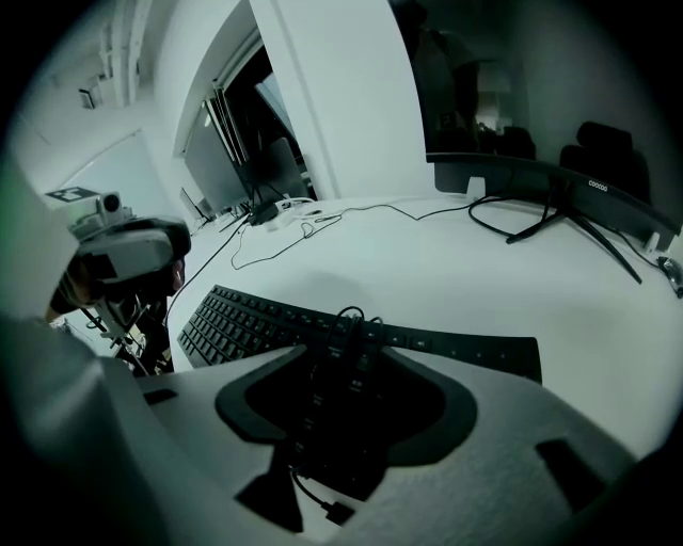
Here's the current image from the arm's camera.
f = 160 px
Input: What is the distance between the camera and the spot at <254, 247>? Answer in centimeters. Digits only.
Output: 41.3
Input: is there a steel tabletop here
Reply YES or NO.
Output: NO
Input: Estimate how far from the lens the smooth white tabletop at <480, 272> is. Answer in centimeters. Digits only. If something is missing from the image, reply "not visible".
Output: 16.6
